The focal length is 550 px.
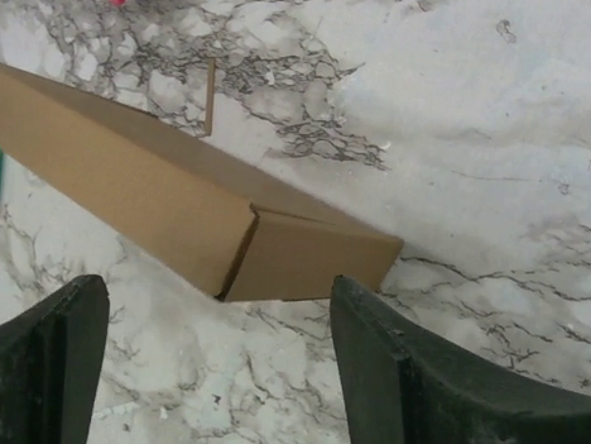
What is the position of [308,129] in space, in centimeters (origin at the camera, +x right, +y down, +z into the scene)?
(0.7, -5.2, 31.0)

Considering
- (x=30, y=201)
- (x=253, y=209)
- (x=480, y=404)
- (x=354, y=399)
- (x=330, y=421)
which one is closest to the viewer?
(x=480, y=404)

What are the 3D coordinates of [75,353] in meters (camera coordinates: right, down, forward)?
(-0.047, 0.028, 0.114)

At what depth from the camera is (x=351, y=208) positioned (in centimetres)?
29.4

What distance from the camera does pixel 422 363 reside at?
87 mm

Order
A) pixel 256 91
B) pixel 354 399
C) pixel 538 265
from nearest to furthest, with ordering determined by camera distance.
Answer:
pixel 354 399, pixel 538 265, pixel 256 91

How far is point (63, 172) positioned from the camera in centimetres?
20.2

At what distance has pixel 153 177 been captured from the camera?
183 millimetres

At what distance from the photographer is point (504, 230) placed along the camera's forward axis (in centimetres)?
25.7

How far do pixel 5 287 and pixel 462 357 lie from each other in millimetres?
449

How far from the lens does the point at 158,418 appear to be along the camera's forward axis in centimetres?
35.1

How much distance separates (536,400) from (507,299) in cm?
19.7

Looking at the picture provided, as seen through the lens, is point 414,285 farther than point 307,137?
No

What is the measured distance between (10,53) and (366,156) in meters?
0.36

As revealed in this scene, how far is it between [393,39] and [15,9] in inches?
14.18

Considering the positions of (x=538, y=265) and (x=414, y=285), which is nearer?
(x=538, y=265)

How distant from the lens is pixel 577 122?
0.25m

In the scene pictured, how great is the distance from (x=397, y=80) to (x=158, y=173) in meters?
0.15

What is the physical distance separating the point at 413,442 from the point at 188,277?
104mm

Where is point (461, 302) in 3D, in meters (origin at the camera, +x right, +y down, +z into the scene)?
(0.076, 0.038, 0.264)

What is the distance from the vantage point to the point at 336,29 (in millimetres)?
304

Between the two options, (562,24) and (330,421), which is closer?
(562,24)

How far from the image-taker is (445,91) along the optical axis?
27.4 centimetres
